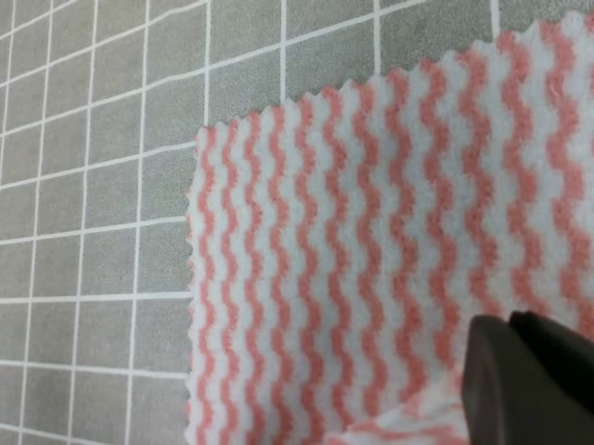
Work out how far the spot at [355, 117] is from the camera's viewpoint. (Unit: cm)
23.9 cm
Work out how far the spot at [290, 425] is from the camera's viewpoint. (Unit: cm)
23.8 cm
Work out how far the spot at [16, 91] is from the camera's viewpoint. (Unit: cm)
40.2 cm
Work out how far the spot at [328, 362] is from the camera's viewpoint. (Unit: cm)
23.2 cm
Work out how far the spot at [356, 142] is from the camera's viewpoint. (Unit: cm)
23.8 cm
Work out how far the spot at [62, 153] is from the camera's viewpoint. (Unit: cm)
35.9 cm
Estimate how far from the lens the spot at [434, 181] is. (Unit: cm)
21.6 cm
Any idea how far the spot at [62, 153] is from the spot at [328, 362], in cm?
22.8 cm
